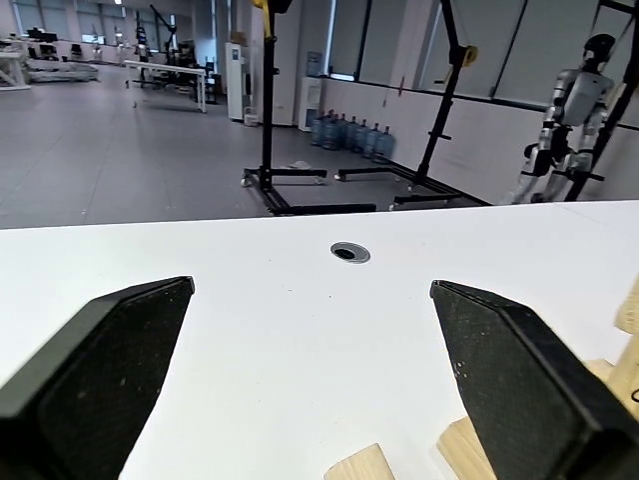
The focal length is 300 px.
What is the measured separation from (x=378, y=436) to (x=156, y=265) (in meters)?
0.291

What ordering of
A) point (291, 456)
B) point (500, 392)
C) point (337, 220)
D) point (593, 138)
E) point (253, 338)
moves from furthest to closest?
point (593, 138)
point (337, 220)
point (253, 338)
point (291, 456)
point (500, 392)

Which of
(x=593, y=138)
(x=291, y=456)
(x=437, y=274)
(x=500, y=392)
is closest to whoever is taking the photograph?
(x=500, y=392)

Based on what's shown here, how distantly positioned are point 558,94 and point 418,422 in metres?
2.129

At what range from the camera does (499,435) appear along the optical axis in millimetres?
63

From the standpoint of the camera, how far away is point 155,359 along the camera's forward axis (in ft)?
0.249

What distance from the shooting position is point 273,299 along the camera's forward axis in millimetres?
326

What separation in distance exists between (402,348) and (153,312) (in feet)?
0.846

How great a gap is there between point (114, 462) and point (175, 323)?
34 mm

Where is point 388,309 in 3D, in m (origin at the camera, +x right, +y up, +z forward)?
(0.078, -0.053, 0.339)

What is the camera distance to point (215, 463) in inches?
7.38

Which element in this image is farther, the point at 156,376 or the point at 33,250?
the point at 33,250

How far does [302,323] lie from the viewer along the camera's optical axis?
11.83 inches

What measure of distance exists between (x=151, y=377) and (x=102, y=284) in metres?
0.298

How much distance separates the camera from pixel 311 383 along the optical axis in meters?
0.244

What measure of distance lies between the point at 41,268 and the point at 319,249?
0.313m

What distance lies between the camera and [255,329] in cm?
28.5

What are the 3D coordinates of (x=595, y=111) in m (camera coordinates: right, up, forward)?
(1.527, 0.832, 1.661)

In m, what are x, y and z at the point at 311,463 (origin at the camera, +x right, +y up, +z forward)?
(-0.005, -0.129, 0.195)

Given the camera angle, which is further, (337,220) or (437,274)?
(337,220)

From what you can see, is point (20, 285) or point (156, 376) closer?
point (156, 376)

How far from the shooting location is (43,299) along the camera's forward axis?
28.2 cm

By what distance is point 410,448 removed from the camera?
21.1cm
